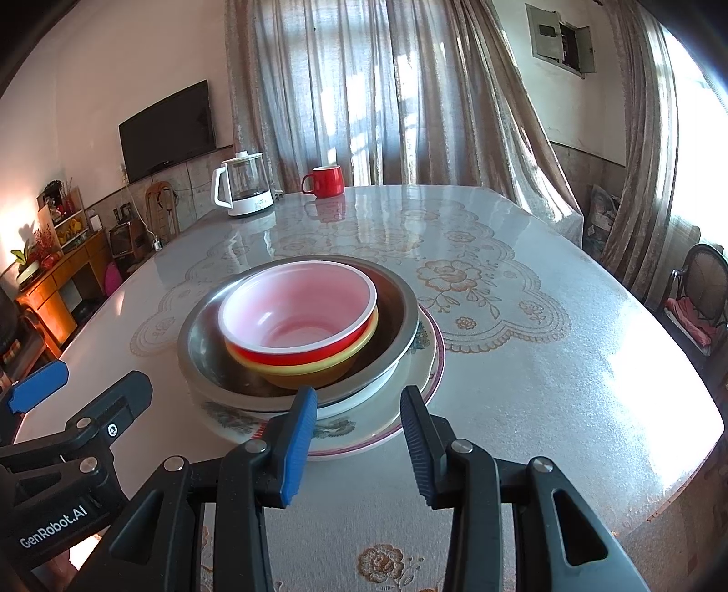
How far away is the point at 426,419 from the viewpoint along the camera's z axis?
92 mm

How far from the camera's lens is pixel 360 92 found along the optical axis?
1363 millimetres

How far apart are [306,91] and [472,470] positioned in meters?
2.032

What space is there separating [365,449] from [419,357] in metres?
0.076

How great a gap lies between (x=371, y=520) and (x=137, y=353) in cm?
32.6

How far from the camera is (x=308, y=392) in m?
0.110

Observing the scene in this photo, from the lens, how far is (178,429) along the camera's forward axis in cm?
19.1

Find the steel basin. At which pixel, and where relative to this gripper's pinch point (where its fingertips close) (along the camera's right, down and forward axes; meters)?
[205,346], offset (-0.112, -0.016, 0.052)

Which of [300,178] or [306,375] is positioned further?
[300,178]

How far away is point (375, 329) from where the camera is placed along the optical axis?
0.609 feet

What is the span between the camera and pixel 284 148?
1638 millimetres

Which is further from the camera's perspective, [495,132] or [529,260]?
[495,132]

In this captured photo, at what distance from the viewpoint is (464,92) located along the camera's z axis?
123.0 cm

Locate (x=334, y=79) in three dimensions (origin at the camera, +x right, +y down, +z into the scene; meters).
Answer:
(-0.152, -1.530, 1.307)

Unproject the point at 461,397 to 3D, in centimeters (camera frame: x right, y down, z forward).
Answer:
(8.2, 6.3, 20.5)

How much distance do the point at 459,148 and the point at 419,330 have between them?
178.0 cm

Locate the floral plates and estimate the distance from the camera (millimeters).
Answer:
(364, 437), 148 millimeters

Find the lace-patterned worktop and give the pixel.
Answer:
(523, 364)

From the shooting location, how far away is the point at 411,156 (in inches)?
63.57
